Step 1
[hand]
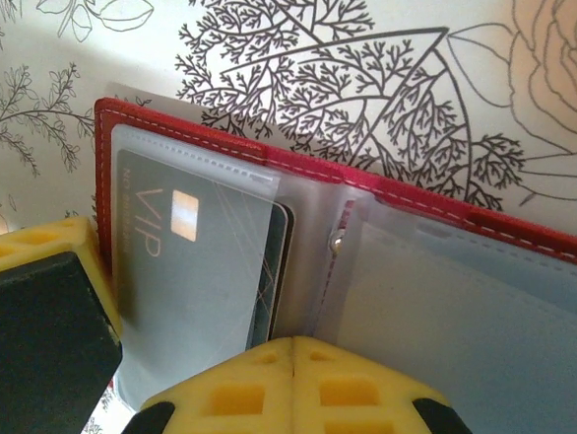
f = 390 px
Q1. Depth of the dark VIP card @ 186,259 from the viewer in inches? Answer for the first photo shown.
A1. 4.0 inches

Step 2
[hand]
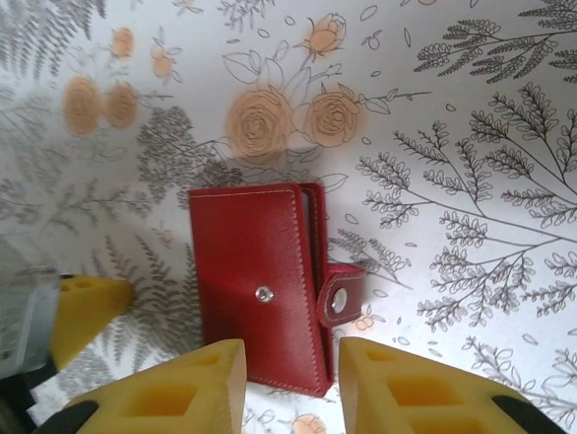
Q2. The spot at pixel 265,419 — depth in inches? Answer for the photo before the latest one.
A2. 2.3 inches

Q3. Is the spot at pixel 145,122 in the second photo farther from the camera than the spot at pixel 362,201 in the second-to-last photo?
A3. yes

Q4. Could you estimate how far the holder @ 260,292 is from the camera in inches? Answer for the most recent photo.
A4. 7.3 inches

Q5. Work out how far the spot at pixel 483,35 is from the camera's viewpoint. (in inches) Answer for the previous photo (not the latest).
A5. 2.5 inches

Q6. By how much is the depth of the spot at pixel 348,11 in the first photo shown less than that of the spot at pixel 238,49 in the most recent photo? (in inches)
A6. 5.1 inches

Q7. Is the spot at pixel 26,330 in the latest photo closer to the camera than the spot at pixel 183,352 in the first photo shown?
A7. no

